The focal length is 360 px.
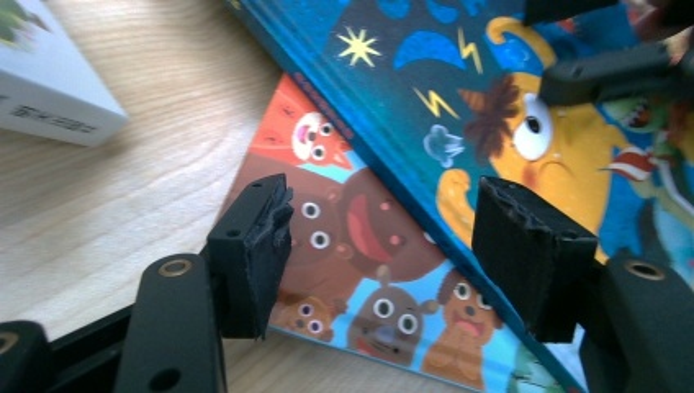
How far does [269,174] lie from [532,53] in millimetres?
141

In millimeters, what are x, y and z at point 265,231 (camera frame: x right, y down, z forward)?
(-18, 8, 77)

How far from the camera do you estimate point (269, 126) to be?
117 mm

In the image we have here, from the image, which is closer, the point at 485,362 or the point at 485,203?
the point at 485,203

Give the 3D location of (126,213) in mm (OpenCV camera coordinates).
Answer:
(-71, 6, 114)

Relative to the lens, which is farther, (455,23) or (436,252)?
(455,23)

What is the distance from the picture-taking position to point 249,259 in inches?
2.79

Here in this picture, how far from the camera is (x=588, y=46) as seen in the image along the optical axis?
0.188 meters

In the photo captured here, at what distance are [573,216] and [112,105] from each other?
17.2 centimetres

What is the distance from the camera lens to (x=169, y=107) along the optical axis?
12.9cm

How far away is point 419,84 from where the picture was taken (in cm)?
13.6

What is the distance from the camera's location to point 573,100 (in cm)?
15.0

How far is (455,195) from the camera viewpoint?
0.414 ft

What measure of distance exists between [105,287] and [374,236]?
0.275ft

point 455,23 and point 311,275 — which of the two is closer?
point 311,275

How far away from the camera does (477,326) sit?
12.2cm

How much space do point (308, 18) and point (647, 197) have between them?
17.3cm

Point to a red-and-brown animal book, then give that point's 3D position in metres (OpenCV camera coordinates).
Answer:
[352, 246], at (0.002, 0.016, 0.115)
